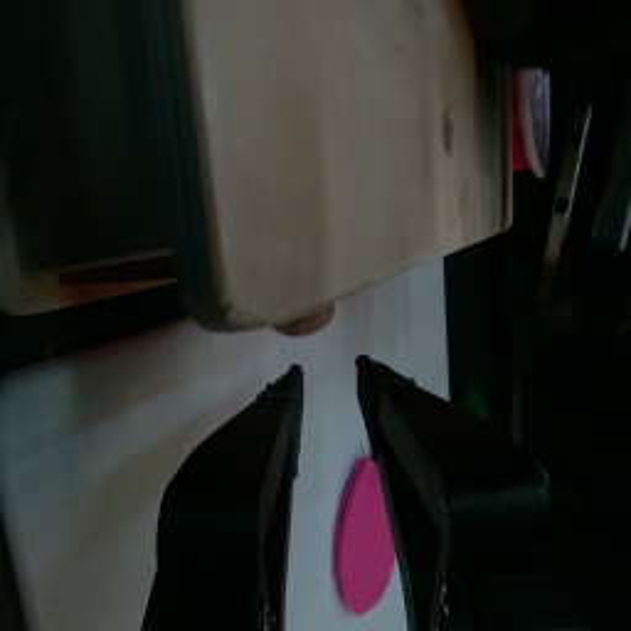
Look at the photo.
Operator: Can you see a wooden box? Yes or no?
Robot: Yes.
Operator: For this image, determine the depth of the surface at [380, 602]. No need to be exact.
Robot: Approx. 0.30 m.
